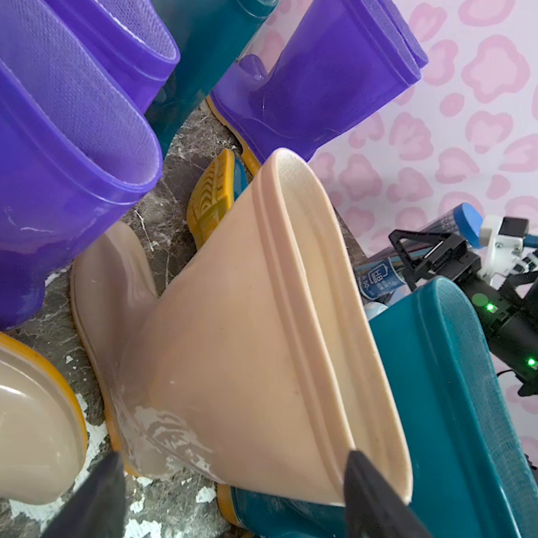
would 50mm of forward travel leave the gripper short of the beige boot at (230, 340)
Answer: Yes.
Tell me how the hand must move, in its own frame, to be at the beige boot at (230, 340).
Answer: Left by 1mm, then down by 42mm, then forward by 100mm.
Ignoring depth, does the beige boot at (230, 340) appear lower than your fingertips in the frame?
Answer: No.
